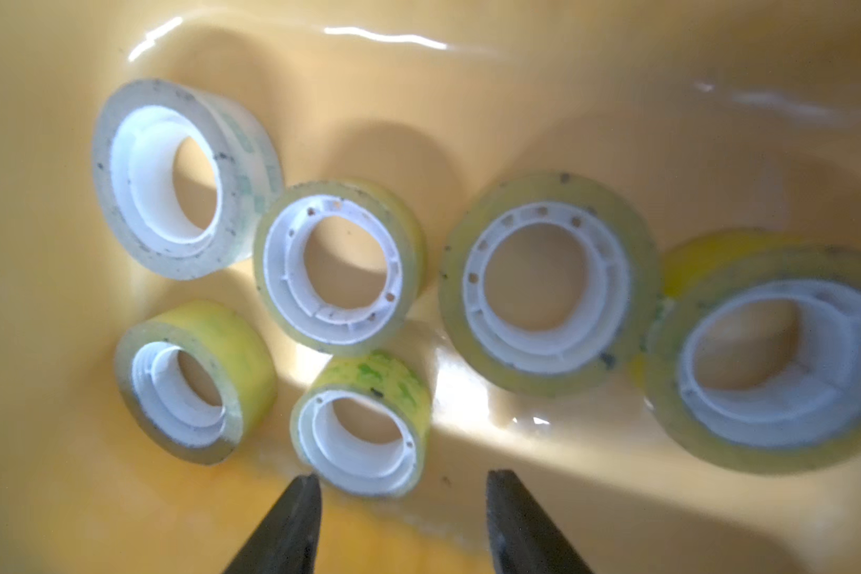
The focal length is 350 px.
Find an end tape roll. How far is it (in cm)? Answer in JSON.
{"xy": [327, 327], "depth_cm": 8.6}
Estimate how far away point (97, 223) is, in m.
0.102
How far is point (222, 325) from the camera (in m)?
0.104
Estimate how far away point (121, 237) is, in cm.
8.8
